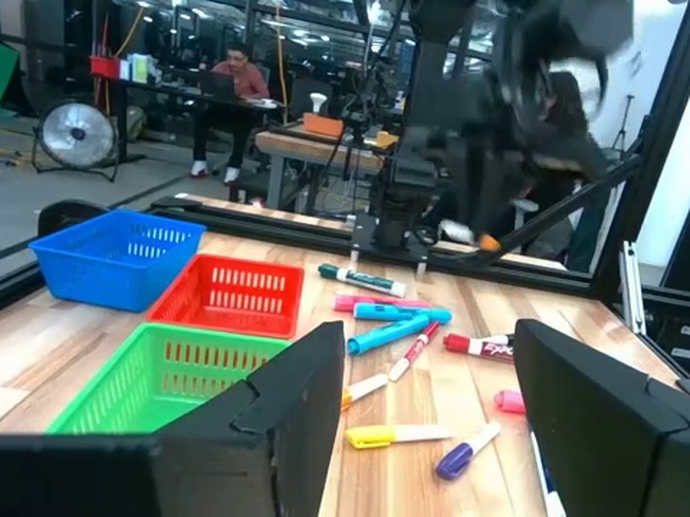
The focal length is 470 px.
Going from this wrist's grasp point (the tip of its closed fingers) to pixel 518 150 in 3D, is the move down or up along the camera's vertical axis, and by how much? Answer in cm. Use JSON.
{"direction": "up", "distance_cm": 11.1}

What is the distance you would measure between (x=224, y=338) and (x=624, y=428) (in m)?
0.324

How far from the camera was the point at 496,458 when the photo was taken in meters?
0.354

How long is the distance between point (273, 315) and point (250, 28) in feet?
12.690

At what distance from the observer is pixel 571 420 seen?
7.7 centimetres

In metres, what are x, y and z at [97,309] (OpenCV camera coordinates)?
(-0.242, 0.050, 0.481)

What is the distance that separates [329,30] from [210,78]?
1.068 m

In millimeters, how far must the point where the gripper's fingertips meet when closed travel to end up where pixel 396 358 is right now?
380

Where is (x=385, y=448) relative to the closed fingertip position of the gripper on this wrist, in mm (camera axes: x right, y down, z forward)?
(11, 124, 242)

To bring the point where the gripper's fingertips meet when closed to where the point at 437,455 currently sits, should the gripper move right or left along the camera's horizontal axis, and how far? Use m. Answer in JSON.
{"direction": "right", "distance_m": 0.050}

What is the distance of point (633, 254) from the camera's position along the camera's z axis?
2.243ft

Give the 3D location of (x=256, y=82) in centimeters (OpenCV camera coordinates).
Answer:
(-63.3, -128.0, 346.9)

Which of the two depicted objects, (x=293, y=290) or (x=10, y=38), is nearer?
(x=293, y=290)

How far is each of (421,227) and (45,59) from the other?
4499 mm

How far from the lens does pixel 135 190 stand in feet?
12.131

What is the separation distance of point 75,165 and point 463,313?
3.912 m

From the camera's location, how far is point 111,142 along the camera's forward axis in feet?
11.919

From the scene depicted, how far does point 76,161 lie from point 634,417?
165.07 inches

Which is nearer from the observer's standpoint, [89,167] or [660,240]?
[660,240]

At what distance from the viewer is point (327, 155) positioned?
6.078 ft

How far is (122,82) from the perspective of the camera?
3.577 m

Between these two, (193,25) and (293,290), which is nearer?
(293,290)

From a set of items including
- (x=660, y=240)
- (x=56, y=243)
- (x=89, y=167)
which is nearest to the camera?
(x=56, y=243)

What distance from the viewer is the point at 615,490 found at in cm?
6.4

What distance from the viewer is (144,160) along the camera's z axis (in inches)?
182.27

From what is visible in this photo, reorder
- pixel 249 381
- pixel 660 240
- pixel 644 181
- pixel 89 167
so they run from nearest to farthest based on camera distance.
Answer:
1. pixel 249 381
2. pixel 644 181
3. pixel 660 240
4. pixel 89 167

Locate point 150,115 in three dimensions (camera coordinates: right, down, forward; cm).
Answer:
(-173.4, -128.4, 436.7)
